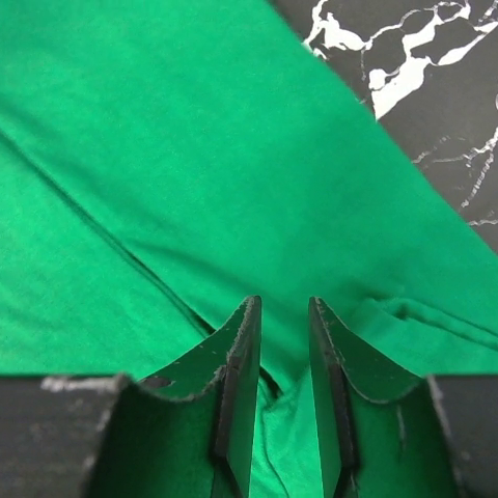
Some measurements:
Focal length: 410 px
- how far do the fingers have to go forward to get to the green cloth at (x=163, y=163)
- 0.066 metres in the pointing direction.
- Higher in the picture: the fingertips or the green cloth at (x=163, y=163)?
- In the picture, the green cloth at (x=163, y=163) appears higher than the fingertips.
